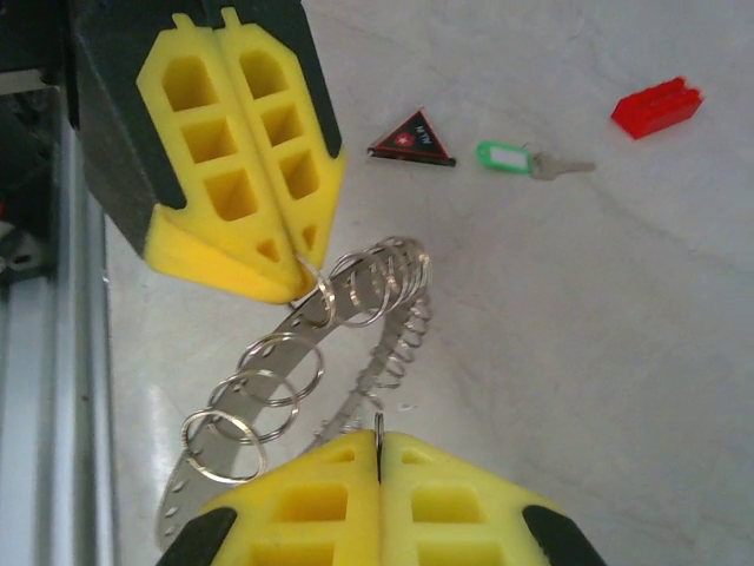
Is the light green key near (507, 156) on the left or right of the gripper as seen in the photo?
right
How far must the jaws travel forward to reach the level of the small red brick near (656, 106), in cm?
33
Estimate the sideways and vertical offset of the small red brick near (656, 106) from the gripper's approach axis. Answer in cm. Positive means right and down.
23, -4
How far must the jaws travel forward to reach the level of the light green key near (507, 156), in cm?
30
